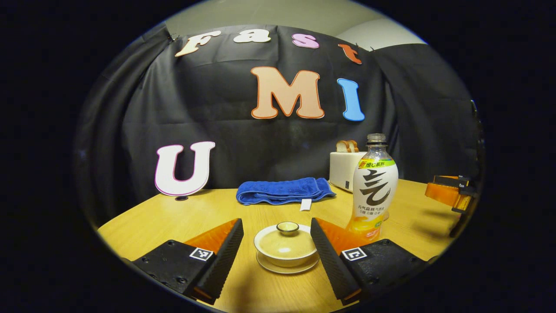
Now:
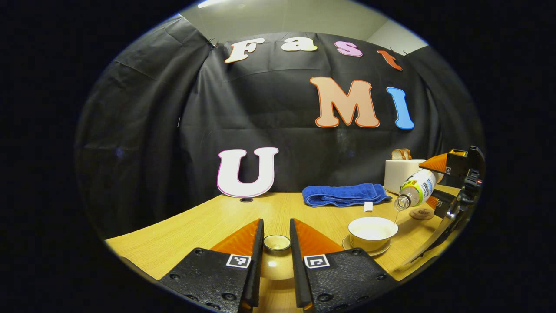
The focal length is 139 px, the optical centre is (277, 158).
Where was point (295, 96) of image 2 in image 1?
[234, 87]
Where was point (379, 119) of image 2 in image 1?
[324, 110]
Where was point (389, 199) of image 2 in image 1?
[332, 195]
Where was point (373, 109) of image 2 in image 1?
[318, 100]
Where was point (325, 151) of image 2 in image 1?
[263, 145]
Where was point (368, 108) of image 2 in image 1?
[312, 98]
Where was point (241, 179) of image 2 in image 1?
[177, 176]
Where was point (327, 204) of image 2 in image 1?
[260, 202]
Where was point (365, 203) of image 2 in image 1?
[303, 201]
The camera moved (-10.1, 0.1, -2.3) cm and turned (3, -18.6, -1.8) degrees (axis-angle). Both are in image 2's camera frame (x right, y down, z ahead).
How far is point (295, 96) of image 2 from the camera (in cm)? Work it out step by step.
Same point in image 1: (234, 87)
Lens distortion: too large to triangulate
Depth by eye ≈ 68.3 cm
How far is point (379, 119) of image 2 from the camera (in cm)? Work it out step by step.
Same point in image 1: (324, 110)
Lens distortion: too large to triangulate
Depth by eye ≈ 61.2 cm
